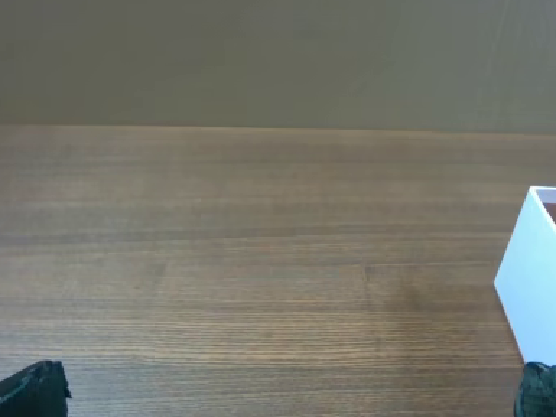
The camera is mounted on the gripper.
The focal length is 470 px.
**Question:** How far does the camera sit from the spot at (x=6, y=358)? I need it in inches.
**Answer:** ~11.9 inches

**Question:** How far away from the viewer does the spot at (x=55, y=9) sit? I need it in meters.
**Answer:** ~0.539 meters

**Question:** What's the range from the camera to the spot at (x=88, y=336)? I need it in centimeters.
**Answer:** ~32.0 centimeters

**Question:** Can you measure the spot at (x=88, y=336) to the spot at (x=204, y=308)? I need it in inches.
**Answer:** ~3.1 inches

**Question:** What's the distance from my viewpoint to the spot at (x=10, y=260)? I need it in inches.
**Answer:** ~15.2 inches

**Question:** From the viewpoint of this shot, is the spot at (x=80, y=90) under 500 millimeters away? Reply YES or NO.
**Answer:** NO

